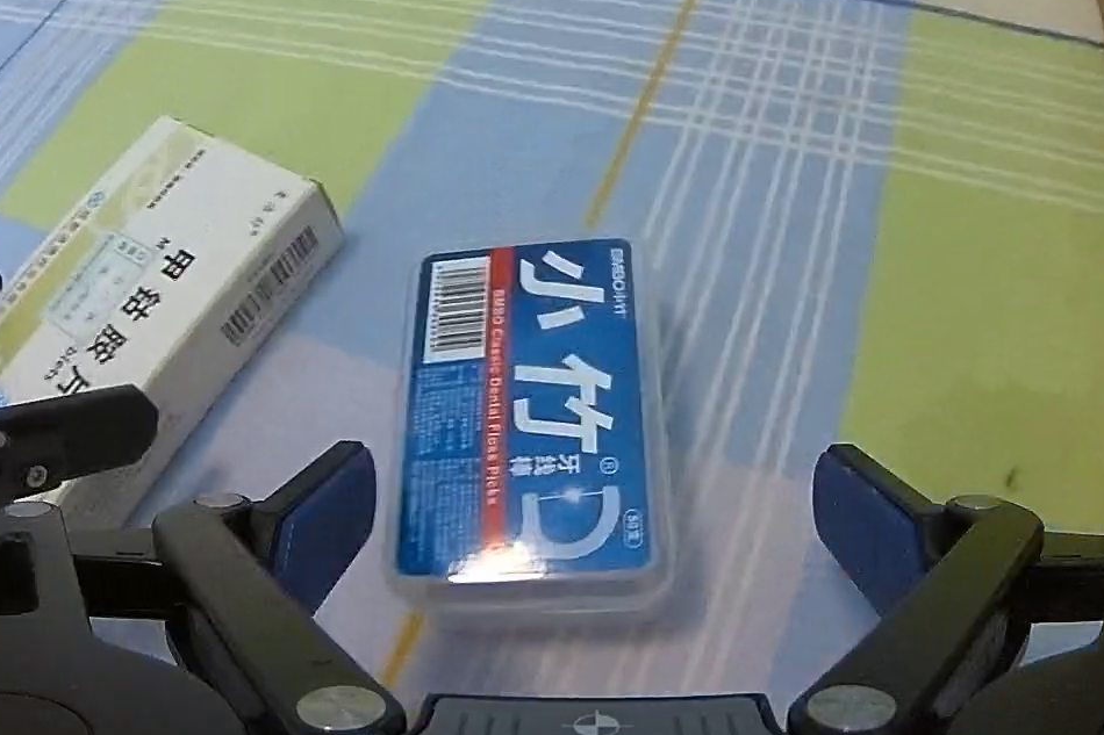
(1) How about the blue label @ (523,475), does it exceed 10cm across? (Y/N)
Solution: N
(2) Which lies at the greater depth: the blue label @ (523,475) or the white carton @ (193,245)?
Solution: It would be the white carton.
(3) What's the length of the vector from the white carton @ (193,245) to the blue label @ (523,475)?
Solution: The distance is about 11cm.
